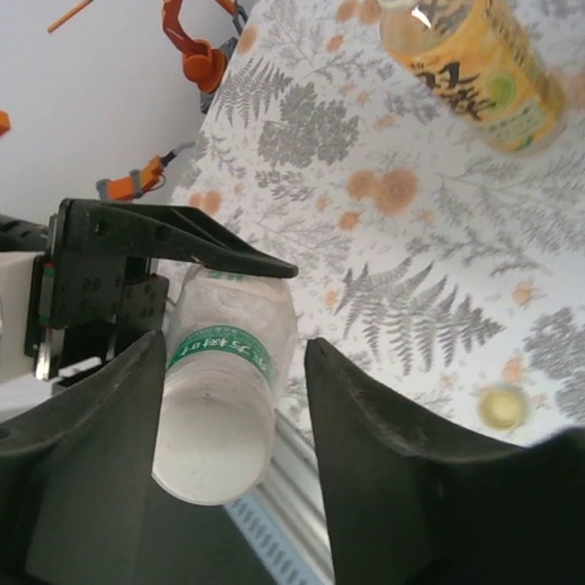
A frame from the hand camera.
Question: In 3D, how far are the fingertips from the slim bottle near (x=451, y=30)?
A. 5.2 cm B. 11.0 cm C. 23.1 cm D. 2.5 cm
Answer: C.

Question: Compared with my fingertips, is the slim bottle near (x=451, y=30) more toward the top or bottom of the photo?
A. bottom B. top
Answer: B.

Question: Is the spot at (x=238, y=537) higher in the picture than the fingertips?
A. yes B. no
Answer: B.

